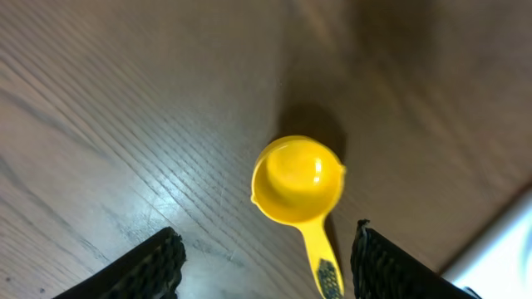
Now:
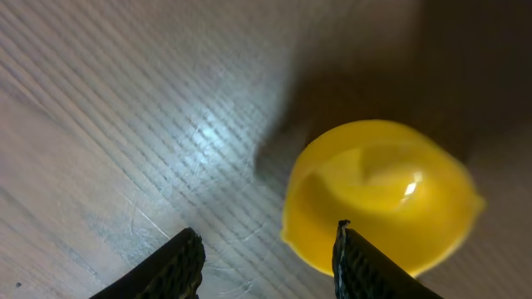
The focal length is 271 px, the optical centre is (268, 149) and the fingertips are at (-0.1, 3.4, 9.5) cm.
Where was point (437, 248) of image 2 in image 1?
[330, 197]
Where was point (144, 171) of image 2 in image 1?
[159, 180]
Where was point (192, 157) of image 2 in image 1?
[193, 169]
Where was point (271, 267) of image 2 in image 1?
[246, 239]
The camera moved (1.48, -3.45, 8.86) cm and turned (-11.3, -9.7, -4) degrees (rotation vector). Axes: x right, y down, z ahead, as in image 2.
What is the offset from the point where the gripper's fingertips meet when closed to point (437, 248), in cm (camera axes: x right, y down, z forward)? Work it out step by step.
In image 1: (330, 197)
Lens distortion: small
With the camera's turn undone = (330, 197) rotated by (11.3, 9.7, 4) degrees = (377, 150)
Disparity in y = 150 − 248 = -98 px
Pixels from centre = 150 − 149 = 1 px
Depth = (focal length × move down − pixels from centre × move ahead) ÷ disparity = (271 × (-3.45) − 1 × 8.86) ÷ (-98) = (-934.95 − 8.86) ÷ (-98) = -943.81 ÷ (-98) = 9.6 cm
Right of the camera = (x − centre x) × depth ÷ focal length = (437 − 268) × 9.6 ÷ 271 = 6.0 cm
Down from the camera = (y − centre y) × depth ÷ focal length = (248 − 149) × 9.6 ÷ 271 = 3.5 cm
From the fingertips = (right, down, depth) − fingertips = (6.0, 3.5, 9.6) − (-0.1, 3.4, 9.5) = (6.1, 0.1, 0.1) cm
Between the fingers? no
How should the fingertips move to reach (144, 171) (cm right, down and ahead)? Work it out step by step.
In image 1: (159, 180)
Lens distortion: small
With the camera's turn undone = (159, 180) rotated by (11.3, 9.7, 4) degrees = (210, 120)
Disparity in x = 210 − 144 = 66 px
Pixels from centre = 210 − 268 = -58 px
Depth = (focal length × move right − pixels from centre × move ahead) ÷ disparity = (271 × 1.48 − (-58) × 8.86) ÷ 66 = (401.08 − (-513.88)) ÷ 66 = 914.96 ÷ 66 = 13.9 cm
Right of the camera = (x − centre x) × depth ÷ focal length = (144 − 268) × 13.9 ÷ 271 = -6.4 cm
Down from the camera = (y − centre y) × depth ÷ focal length = (171 − 149) × 13.9 ÷ 271 = 1.1 cm
From the fingertips = (right, down, depth) − fingertips = (-6.4, 1.1, 13.9) − (-0.1, 3.4, 9.5) = (-6.3, -2.3, 4.4) cm
Between the fingers? no
